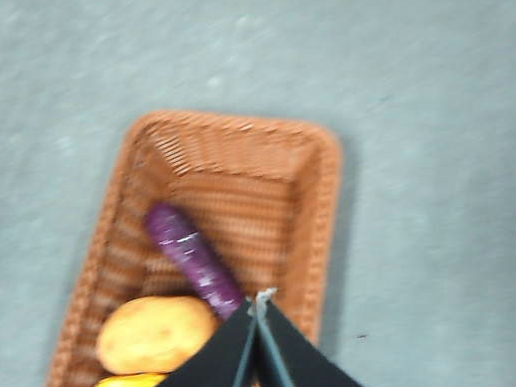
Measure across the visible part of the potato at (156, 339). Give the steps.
Actual size ≈ 5.7 cm
Endpoints: (155, 296), (158, 371)
Size in the image = √((158 - 155)² + (371 - 296)²) = 75 px
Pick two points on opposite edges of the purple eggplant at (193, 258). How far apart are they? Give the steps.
Actual size ≈ 3.2 cm
Endpoints: (181, 269), (210, 245)
Size in the image = √((210 - 181)² + (269 - 245)²) = 38 px
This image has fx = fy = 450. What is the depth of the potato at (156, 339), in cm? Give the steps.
Depth = focal length × actual size / size in the image = 450 × 5.7 / 75 = 34.2 cm
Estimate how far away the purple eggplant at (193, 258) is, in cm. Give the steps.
Depth = focal length × actual size / size in the image = 450 × 3.2 / 38 = 37.9 cm
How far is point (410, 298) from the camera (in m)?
0.41
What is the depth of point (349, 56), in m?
0.50
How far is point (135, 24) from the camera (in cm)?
54.5
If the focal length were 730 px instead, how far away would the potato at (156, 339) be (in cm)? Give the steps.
Depth = focal length × actual size / size in the image = 730 × 5.7 / 75 = 55.5 cm
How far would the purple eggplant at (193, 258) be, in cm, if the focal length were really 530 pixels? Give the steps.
Depth = focal length × actual size / size in the image = 530 × 3.2 / 38 = 44.6 cm
